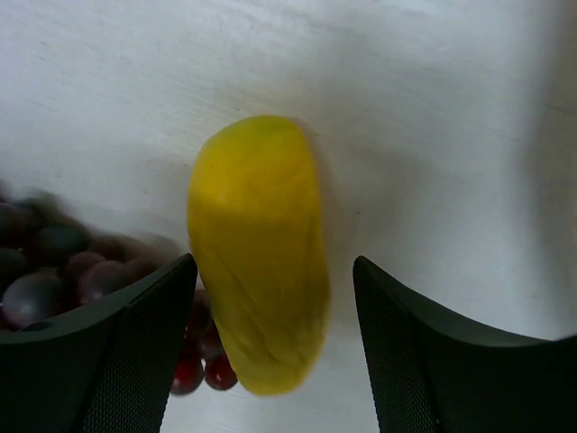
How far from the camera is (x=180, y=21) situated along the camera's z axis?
11.3 cm

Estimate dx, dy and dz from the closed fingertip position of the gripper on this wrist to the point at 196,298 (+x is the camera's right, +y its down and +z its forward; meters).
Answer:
(-0.037, 0.019, 0.015)

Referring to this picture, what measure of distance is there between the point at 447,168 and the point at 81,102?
138 mm

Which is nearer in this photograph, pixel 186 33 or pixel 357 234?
pixel 186 33

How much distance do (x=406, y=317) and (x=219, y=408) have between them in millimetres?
195

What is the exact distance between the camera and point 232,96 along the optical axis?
0.406ft

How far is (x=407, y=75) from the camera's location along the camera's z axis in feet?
0.37

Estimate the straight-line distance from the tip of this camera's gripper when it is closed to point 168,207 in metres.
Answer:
0.05

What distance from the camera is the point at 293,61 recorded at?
0.12 metres

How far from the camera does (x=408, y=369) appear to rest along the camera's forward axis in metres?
0.08

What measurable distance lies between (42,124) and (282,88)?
0.10 meters

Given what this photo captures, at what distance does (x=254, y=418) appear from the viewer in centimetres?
23.3

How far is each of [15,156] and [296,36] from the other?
0.13 m

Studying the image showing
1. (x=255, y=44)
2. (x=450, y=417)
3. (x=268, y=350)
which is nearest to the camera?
(x=450, y=417)

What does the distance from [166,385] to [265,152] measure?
8.3 cm

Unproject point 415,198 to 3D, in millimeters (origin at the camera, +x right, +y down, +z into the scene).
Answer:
(48, -9, 134)

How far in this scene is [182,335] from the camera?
0.13 m

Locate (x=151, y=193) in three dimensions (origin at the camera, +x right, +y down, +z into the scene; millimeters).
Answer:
(-58, -12, 150)

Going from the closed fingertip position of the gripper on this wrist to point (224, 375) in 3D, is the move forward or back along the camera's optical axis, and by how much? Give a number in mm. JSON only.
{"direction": "forward", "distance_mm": 36}

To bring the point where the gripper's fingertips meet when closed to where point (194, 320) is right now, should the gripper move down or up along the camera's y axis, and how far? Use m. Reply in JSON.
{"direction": "down", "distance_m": 0.029}

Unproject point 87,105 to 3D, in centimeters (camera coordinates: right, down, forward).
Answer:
(-7.7, -4.4, 13.3)

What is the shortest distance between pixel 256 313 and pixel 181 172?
0.06 metres

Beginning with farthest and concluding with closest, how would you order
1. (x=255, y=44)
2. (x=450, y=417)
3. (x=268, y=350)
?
(x=268, y=350) → (x=255, y=44) → (x=450, y=417)

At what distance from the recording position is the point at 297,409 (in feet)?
0.72

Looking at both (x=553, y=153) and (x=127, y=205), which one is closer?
(x=553, y=153)

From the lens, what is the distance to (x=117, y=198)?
0.15 m

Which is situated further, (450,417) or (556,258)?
(556,258)
